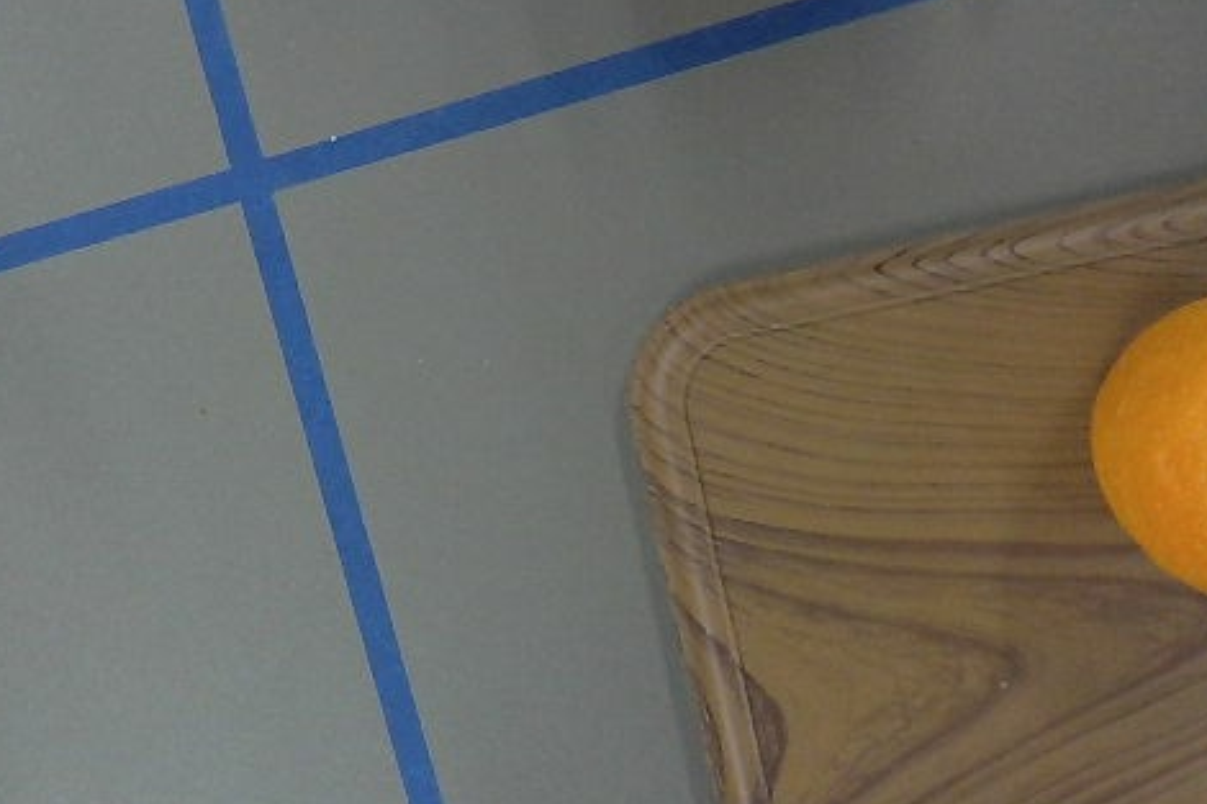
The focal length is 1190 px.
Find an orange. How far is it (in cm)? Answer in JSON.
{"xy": [1203, 445], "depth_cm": 26.6}
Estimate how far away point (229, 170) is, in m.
0.353
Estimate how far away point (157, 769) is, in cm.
36.6
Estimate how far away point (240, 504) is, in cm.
35.8
